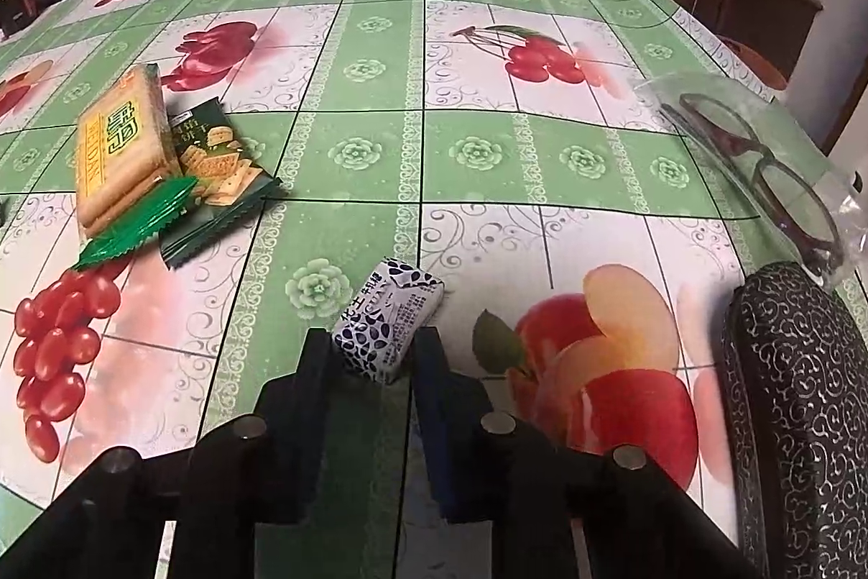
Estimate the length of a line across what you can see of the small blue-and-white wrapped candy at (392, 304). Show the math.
Real size ≈ 3.5 cm
Opposite edges: (353, 369), (416, 267)
Apparent size = sqrt((416 - 353)^2 + (369 - 267)^2) = 120 px
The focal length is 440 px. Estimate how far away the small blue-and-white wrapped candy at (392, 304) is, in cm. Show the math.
Distance = focal length * real size / apparent size = 440 * 3.5 / 120 = 12.8 cm
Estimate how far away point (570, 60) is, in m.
0.23
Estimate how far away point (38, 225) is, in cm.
16.9
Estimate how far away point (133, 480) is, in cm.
6.0
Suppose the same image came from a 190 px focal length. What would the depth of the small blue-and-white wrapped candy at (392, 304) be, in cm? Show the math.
Distance = focal length * real size / apparent size = 190 * 3.5 / 120 = 5.5 cm
